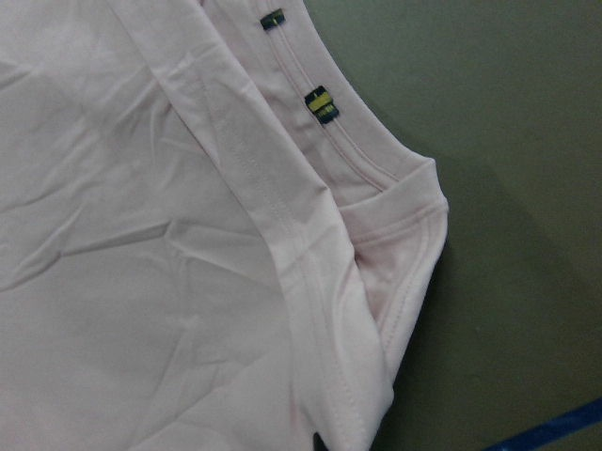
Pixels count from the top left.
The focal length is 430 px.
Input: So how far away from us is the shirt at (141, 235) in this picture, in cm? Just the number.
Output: 24.4
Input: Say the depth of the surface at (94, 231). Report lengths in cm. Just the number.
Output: 24.9
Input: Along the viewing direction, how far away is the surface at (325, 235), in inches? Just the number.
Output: 8.7
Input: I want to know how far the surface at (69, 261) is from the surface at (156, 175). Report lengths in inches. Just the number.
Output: 2.9
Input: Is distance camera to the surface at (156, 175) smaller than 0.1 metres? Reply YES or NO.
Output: NO.
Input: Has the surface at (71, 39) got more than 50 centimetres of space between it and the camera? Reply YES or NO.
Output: NO.
